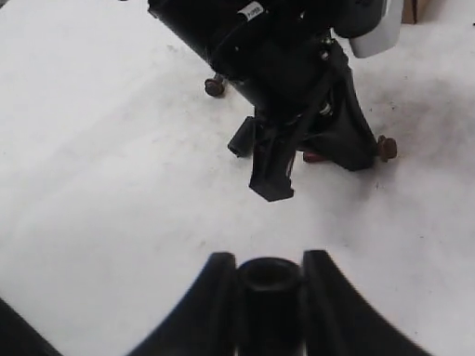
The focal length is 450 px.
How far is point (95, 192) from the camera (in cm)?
43.5
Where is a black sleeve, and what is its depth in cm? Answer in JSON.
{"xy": [268, 328], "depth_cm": 10.6}
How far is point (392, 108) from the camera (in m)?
0.369
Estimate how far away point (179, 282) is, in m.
0.353
